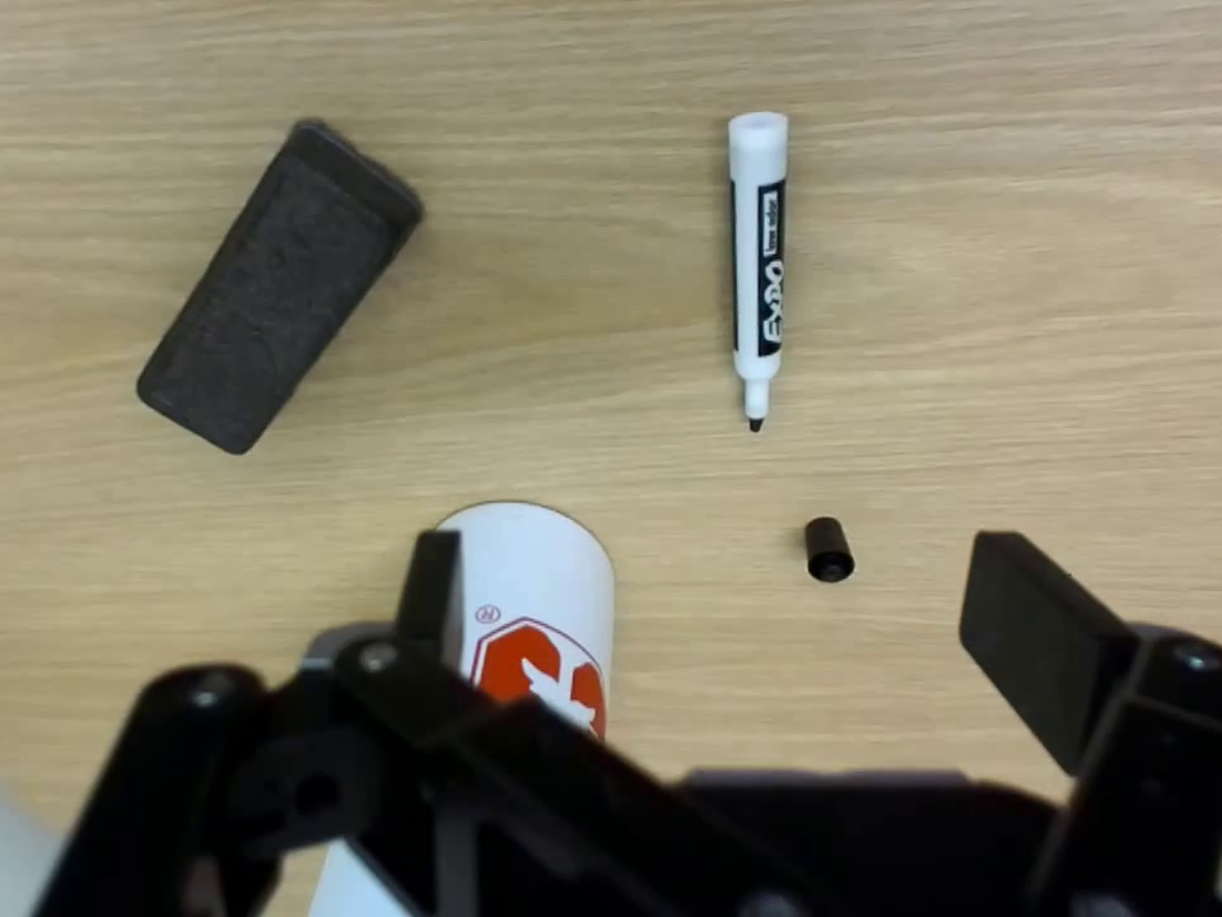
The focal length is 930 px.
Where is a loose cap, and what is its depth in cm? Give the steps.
Pixel: (830, 552)
Endpoints: (824, 518), (833, 582)
Size in the image = √((833 - 824)² + (582 - 518)²) = 65 px
Physical size ≈ 2.7 cm
Depth = focal length × physical size / size in the image = 930 × 2.7 / 65 = 38.6 cm
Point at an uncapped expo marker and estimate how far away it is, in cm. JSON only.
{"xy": [756, 261], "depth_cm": 31.2}
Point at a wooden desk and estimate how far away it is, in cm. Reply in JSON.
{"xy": [1113, 320], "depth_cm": 32.9}
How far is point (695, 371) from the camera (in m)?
0.36
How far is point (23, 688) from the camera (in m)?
0.51
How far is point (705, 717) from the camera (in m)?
0.47
